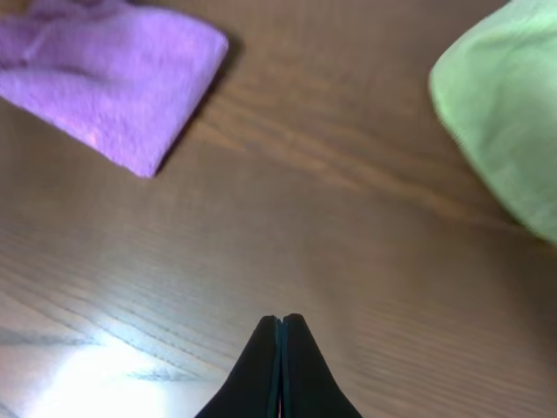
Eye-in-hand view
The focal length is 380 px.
Question: Camera-to-spot at x=311, y=329 range (cm)?
Answer: ~29.1 cm

Question: Checking: how far is the spot at x=202, y=246 from my camera right now (cm)?
Answer: ~30.2 cm

Question: distance camera the cloth located at x=102, y=76
In cm, please.
Answer: ~28.8 cm

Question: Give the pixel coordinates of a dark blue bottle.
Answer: This photo doesn't show any dark blue bottle.

